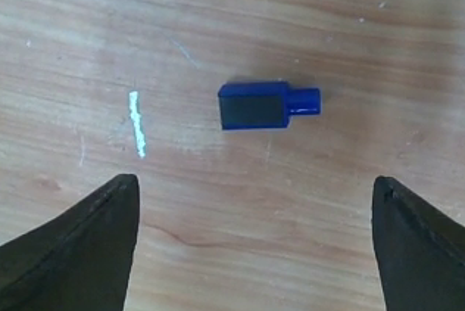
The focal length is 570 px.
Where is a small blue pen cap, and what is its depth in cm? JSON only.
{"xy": [252, 105], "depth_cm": 18.8}
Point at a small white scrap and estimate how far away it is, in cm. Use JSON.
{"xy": [134, 95], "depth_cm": 20.5}
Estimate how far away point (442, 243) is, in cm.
9.8
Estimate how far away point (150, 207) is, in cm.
22.1
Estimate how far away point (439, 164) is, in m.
0.20
